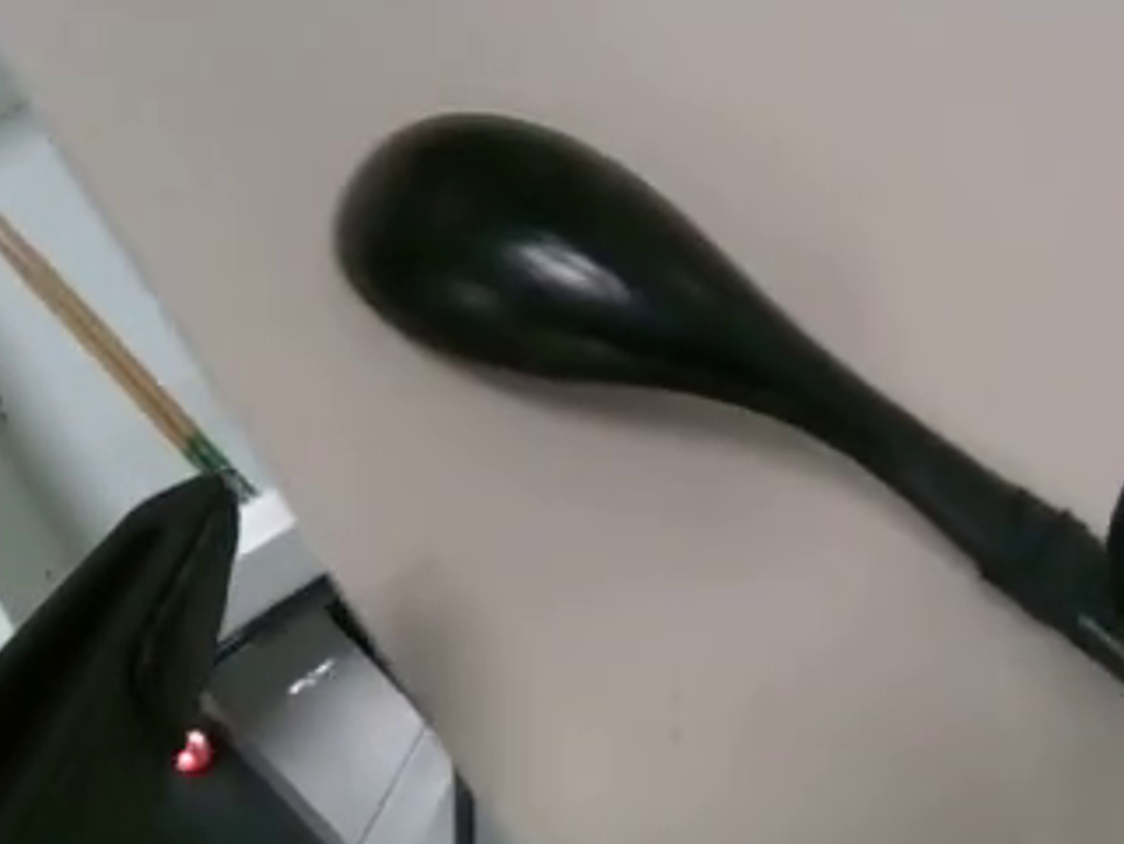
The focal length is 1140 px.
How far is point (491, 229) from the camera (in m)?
0.16
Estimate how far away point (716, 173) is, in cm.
18.1
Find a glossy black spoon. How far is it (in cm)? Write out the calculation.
Location: (523, 257)
Endpoints: (359, 175), (1070, 514)
Size in the image = √((1070 − 359)² + (514 − 175)²) = 788 px
Actual size ≈ 11.7 cm
Distance = focal length × actual size / size in the image = 1140 × 11.7 / 788 = 16.9 cm
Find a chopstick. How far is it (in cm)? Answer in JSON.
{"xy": [1, 236], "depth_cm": 58.3}
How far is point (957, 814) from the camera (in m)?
0.17
